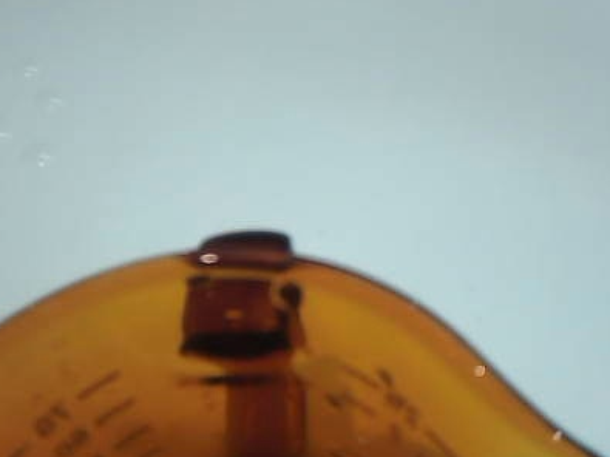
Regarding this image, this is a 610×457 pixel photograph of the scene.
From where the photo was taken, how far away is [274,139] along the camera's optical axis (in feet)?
0.611

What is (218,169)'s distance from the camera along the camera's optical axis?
0.178 metres

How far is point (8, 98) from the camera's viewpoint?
0.639 feet

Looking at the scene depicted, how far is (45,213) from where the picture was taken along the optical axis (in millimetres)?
168

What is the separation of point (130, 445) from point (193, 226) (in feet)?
0.282

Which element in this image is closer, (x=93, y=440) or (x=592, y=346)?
(x=93, y=440)

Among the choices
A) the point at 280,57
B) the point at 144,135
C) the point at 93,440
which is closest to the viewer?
the point at 93,440

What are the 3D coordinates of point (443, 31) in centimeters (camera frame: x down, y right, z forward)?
(-6.1, 4.3, 22.0)

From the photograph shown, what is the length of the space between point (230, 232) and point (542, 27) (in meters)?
0.126

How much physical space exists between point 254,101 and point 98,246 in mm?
62

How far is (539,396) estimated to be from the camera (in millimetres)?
137

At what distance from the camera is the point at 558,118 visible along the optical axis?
193 millimetres

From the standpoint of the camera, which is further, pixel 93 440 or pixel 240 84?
pixel 240 84

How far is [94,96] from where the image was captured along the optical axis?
0.196m

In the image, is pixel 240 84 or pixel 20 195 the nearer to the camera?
pixel 20 195

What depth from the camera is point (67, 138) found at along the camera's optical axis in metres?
0.185

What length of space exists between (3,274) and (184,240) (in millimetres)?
39

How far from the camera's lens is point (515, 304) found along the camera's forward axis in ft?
0.498

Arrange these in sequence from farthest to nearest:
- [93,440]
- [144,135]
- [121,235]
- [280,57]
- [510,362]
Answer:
[280,57]
[144,135]
[121,235]
[510,362]
[93,440]

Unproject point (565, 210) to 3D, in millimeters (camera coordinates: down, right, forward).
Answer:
(-4, 64, 171)

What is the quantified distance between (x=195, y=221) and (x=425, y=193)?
0.186 feet

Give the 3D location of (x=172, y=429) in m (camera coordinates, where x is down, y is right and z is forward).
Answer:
(0.025, -0.017, 0.087)

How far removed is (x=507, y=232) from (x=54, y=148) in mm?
115
